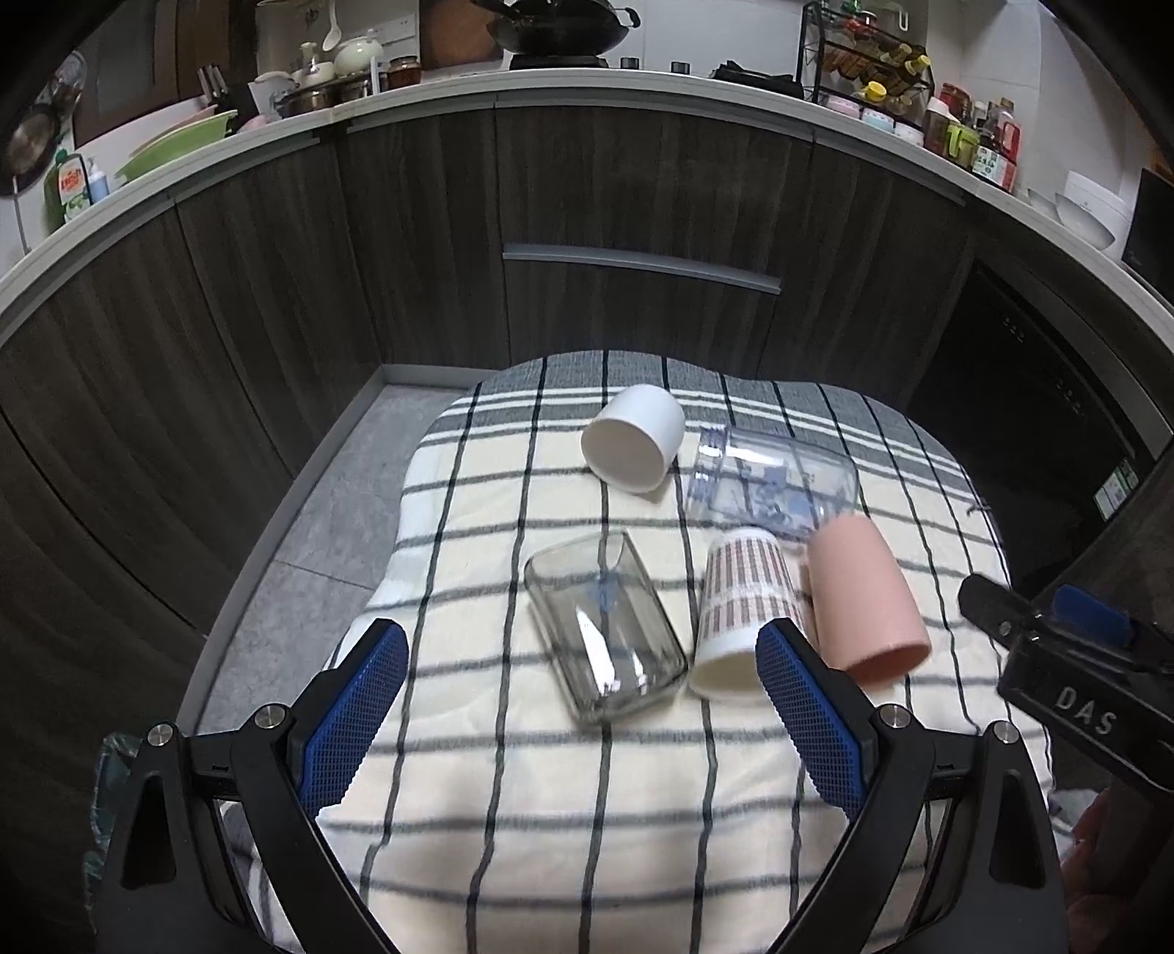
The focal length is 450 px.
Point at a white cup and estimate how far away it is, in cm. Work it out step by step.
Position in the image: (634, 444)
Opposite edges: (602, 478), (676, 400)
Span in pixels = √((676 − 602)² + (478 − 400)²) = 108 px
Physical span ≈ 8.3 cm
Depth = focal length × physical span / span in pixels = 450 × 8.3 / 108 = 34.6 cm
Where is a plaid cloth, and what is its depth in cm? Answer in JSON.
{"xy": [513, 807], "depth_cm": 20.3}
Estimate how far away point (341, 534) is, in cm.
90.0
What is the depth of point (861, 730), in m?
0.062
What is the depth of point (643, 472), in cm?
32.9
